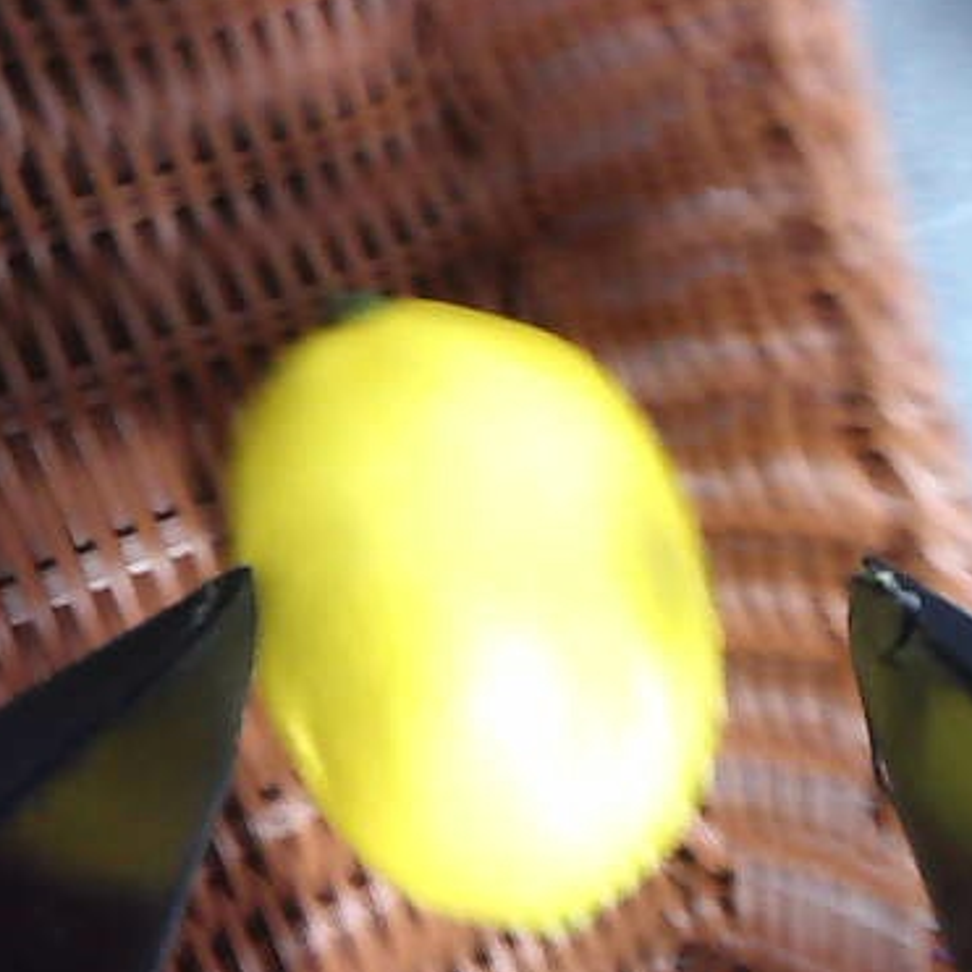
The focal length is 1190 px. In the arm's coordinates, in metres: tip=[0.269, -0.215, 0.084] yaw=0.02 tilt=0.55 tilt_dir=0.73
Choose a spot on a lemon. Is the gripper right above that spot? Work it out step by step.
Lemon: pixel (483, 614)
Where the gripper would land: (540, 635)
Gap right in the image ≈ -0.006 m
Gap up in the image ≈ 0.002 m
Image right, in the arm's axes = (cos(yaw), sin(yaw)) = (cos(0.02), sin(0.02)) = (1.000, 0.020)
Image up, in the arm's axes = (-sin(yaw), cos(yaw)) = (-0.020, 1.000)
Move = gap right × image right + gap up × image up = -0.006 × (1.000, 0.020) + 0.002 × (-0.020, 1.000) = (-0.006, 0.002) m
New position = tip + move = (0.269, -0.215) + (-0.006, 0.002) = (0.263, -0.213) m
Distance to move = √((-0.006)² + 0.002²) = 0.006 m
Lined up (within 0.02 m)? 0.006 < 0.02, so yes
